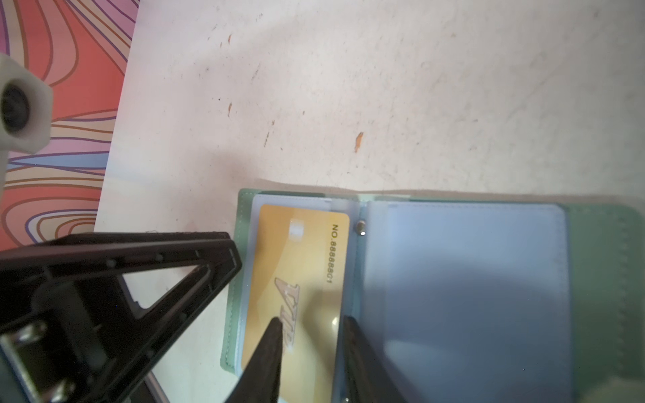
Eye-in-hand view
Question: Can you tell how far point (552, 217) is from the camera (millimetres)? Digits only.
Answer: 67

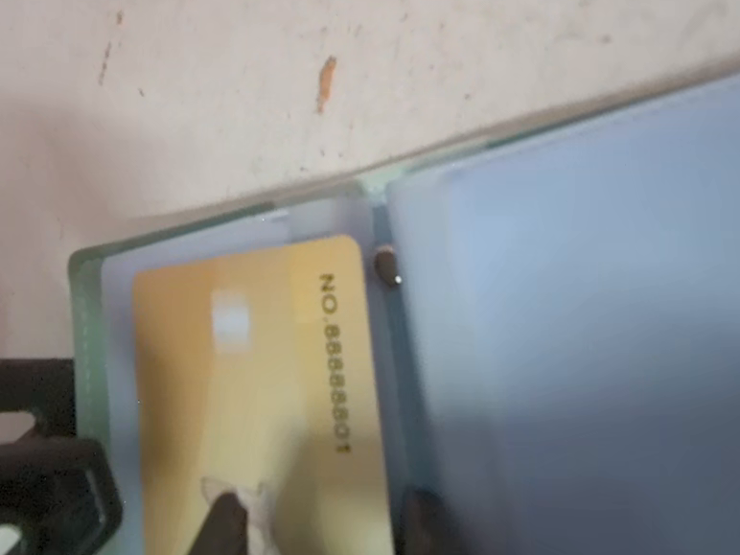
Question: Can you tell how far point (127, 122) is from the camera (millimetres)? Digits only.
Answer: 144

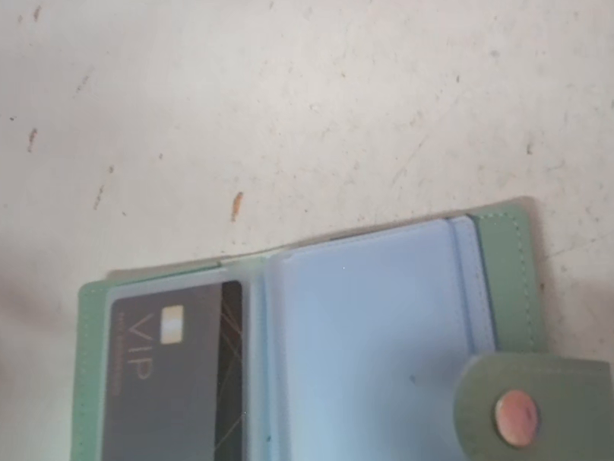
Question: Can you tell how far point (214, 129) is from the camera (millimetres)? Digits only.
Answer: 194

